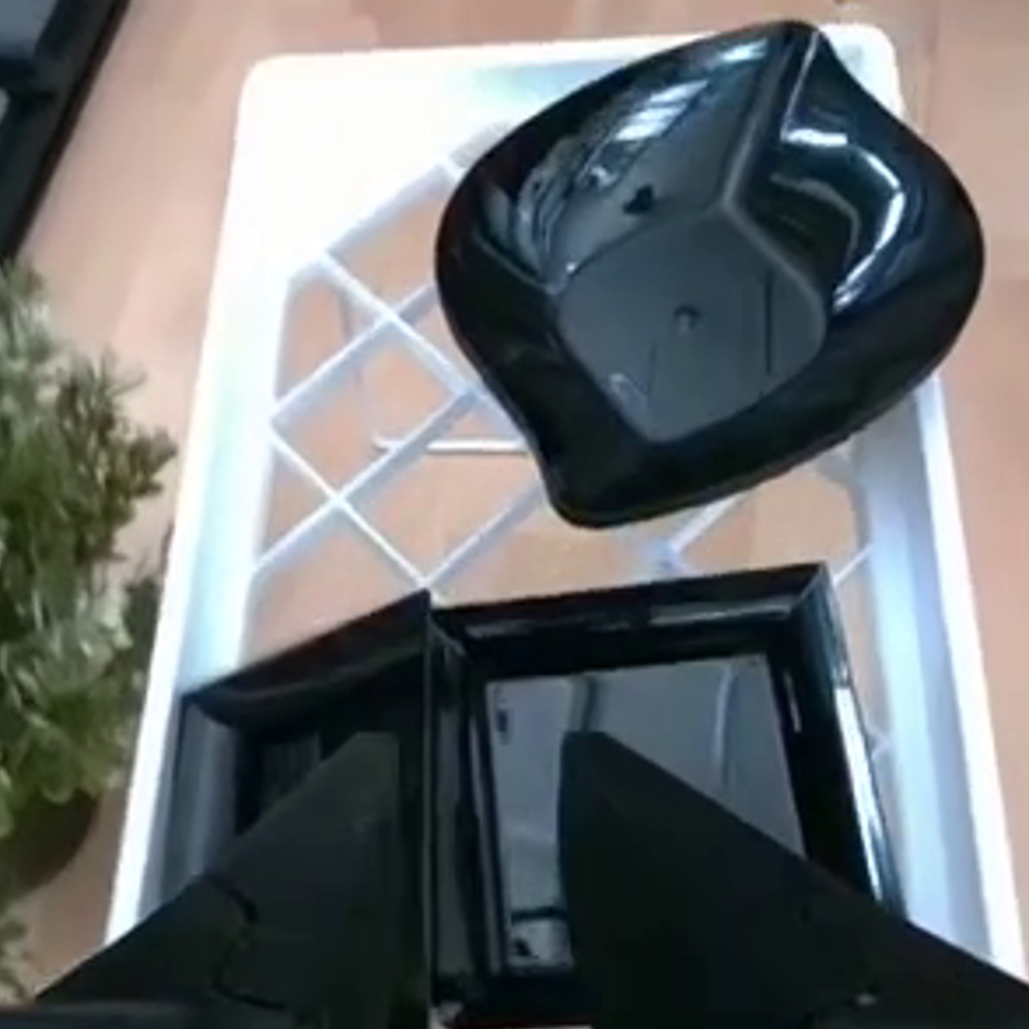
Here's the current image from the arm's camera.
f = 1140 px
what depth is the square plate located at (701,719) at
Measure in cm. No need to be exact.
17 centimetres
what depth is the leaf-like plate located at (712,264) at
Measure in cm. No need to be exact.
19 centimetres
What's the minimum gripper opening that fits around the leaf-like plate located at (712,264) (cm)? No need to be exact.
8 centimetres
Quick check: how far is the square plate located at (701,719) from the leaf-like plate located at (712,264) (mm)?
77 millimetres
